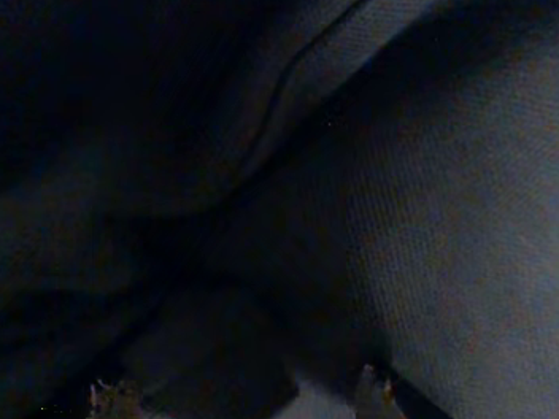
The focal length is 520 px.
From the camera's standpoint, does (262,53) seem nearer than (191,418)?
Yes

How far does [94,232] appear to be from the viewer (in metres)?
0.091

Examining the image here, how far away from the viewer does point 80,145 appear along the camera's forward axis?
88 mm

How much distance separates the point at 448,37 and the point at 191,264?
0.060 metres

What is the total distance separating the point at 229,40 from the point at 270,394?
71mm

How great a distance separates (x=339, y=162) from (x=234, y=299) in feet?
0.110

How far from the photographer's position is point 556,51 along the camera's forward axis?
8.1 cm

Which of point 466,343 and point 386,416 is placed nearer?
point 386,416

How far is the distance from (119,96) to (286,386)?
0.067 metres

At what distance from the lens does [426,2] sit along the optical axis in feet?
0.274

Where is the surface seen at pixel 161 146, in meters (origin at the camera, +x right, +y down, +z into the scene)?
(-0.021, -0.011, 0.090)

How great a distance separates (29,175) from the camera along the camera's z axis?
0.288ft

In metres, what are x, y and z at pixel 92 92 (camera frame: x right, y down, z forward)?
(-0.033, -0.020, 0.088)

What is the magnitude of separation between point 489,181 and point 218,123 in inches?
1.84

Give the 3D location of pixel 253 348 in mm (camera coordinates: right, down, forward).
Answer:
(-5, 28, 104)

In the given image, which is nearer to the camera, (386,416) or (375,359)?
(386,416)

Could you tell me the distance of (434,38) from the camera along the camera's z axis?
0.085 metres

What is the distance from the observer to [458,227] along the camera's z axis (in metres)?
0.091

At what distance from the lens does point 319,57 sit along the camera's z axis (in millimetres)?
84

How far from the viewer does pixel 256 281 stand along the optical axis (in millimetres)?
98

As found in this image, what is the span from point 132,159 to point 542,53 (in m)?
0.068
